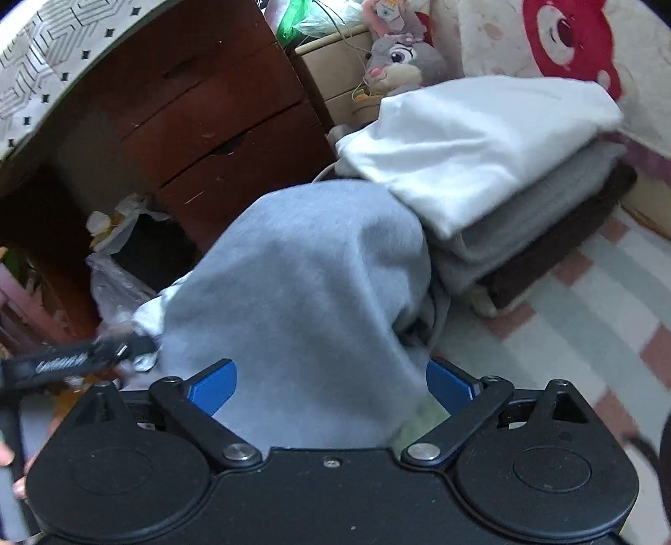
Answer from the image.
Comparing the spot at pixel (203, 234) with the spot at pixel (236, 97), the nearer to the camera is the spot at pixel (236, 97).
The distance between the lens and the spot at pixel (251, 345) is 0.186 m.
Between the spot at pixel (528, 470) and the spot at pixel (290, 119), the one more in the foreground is the spot at pixel (528, 470).
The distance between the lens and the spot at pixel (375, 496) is 0.047 m.
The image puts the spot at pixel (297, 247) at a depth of 0.179 m.
